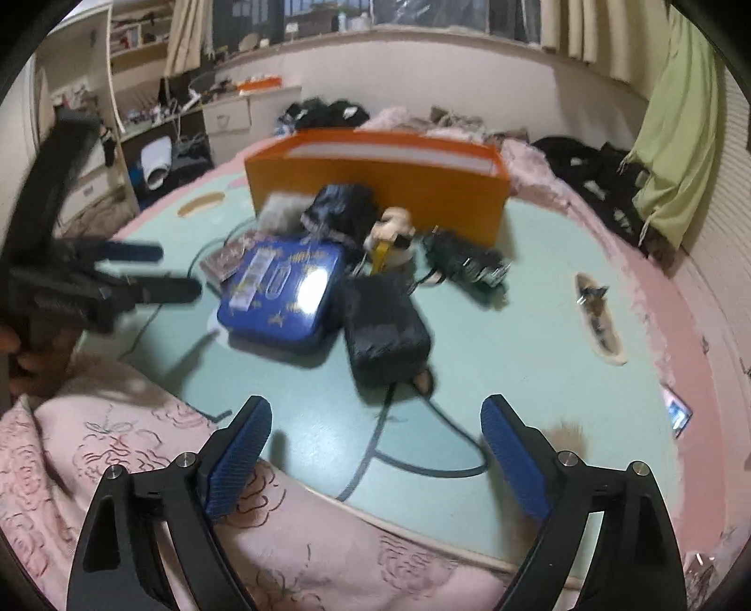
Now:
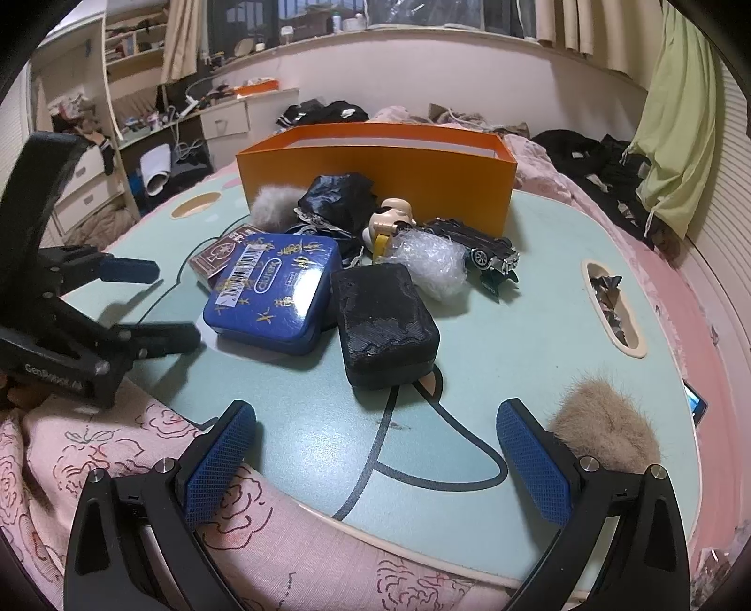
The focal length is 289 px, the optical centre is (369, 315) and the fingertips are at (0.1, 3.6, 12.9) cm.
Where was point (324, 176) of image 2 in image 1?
[330, 186]
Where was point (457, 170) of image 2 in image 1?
[456, 183]
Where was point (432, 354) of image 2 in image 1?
[425, 355]
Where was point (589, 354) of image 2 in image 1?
[571, 360]
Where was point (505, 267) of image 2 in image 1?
[494, 280]
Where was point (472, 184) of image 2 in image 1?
[470, 197]
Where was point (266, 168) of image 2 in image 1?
[274, 174]
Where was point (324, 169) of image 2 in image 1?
[329, 179]
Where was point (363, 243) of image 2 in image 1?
[365, 252]
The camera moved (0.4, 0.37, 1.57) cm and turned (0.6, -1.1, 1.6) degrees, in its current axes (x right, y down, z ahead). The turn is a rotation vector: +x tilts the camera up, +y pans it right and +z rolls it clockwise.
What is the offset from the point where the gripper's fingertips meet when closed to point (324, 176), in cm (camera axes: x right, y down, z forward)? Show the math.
In image 1: (330, 186)
Lens distortion: too large to triangulate
Depth ≈ 20.1 cm
Right of the camera ≈ -3.5 cm
Down from the camera ≈ -10.7 cm
Offset = (right, down, depth) − fingertips = (-3.5, -10.7, 20.1) − (0.1, 3.6, 12.9) = (-3.6, -14.3, 7.2) cm
Between the fingers? no
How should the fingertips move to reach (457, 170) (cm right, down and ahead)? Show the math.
In image 1: (456, 183)
Lens distortion: too large to triangulate
Depth ≈ 18.0 cm
Right of the camera ≈ 6.3 cm
Down from the camera ≈ -10.4 cm
Offset = (right, down, depth) − fingertips = (6.3, -10.4, 18.0) − (0.1, 3.6, 12.9) = (6.2, -14.0, 5.1) cm
Between the fingers? no
